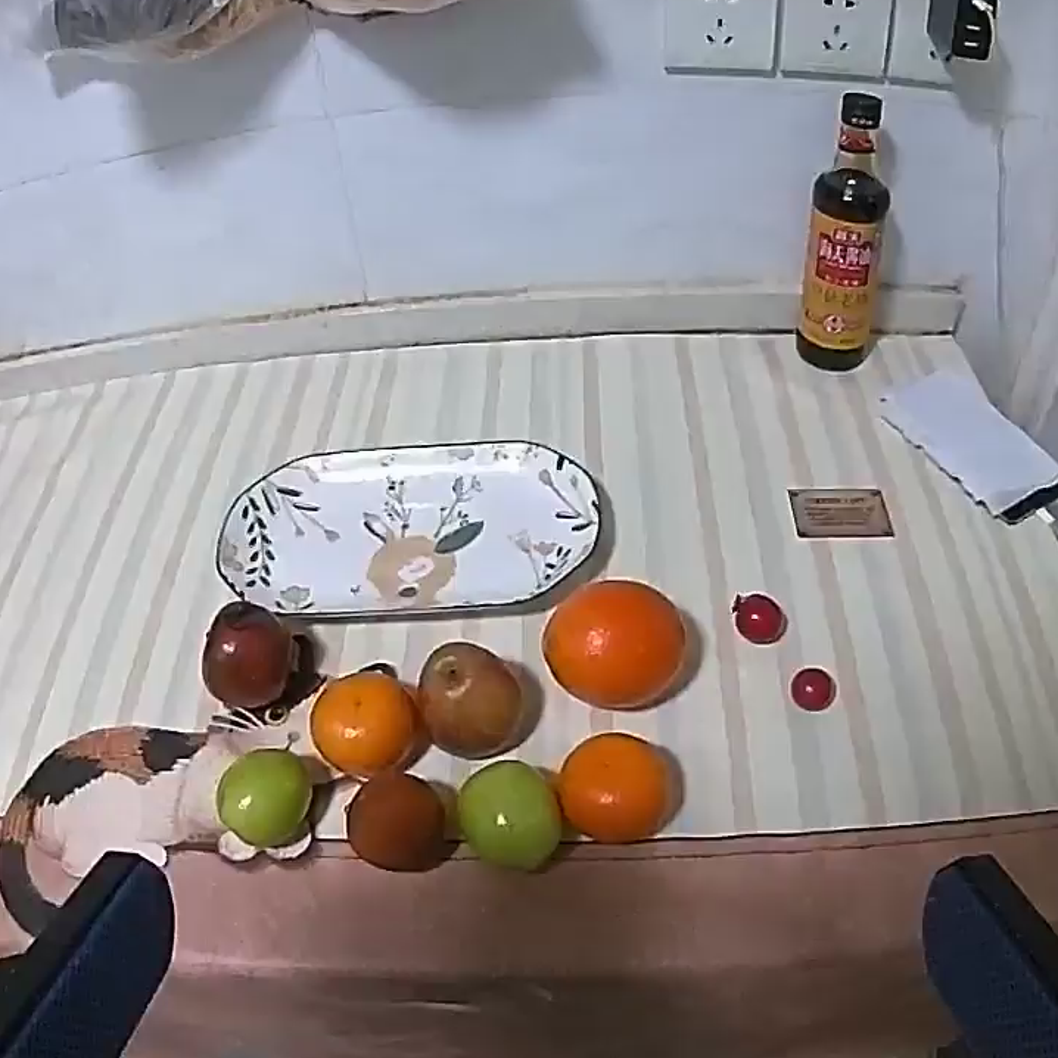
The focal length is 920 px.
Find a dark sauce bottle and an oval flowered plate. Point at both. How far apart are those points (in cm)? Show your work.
Dark sauce bottle: pixel (842, 233), depth ~ 65.5 cm
Oval flowered plate: pixel (271, 523), depth ~ 67.4 cm
Difference in the image plane ~ 50.0 cm
Depth difference = 67.4 - 65.5 = 1.9 cm
Total distance = sqrt(difference in the image plane**2 + depth difference**2) = sqrt(50.0**2 + 1.9**2) = 50.0 cm
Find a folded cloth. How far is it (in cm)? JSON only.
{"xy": [973, 442], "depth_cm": 67.8}
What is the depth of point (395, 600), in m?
0.623
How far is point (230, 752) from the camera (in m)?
0.566
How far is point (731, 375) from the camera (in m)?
0.765
